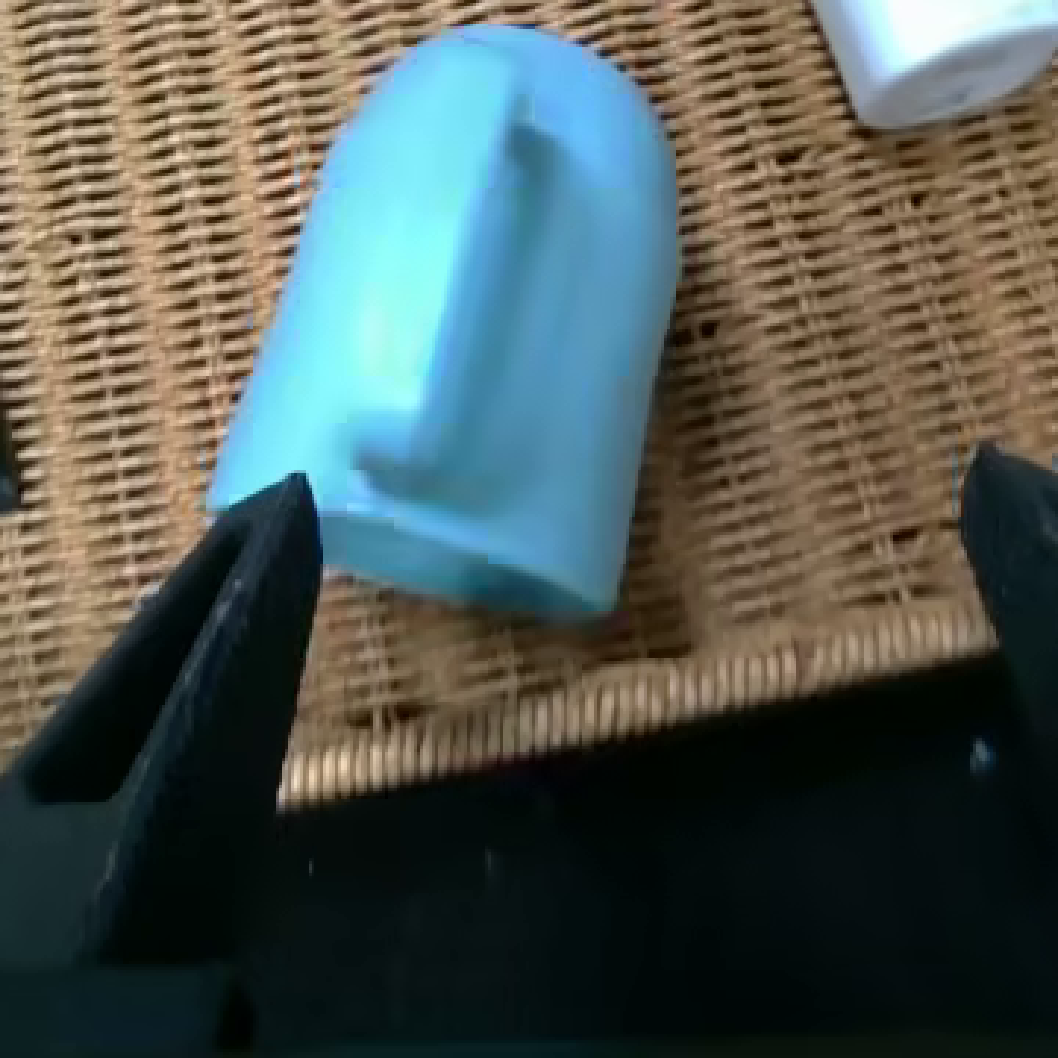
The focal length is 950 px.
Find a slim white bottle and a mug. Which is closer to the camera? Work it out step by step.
Slim white bottle: at (930, 57), depth ≈ 20.8 cm
Mug: at (448, 392), depth ≈ 13.9 cm
Comparison: 13.9 < 20.8
Answer: mug
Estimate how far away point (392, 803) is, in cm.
22.0
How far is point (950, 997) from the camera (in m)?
0.210
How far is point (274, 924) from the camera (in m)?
0.216
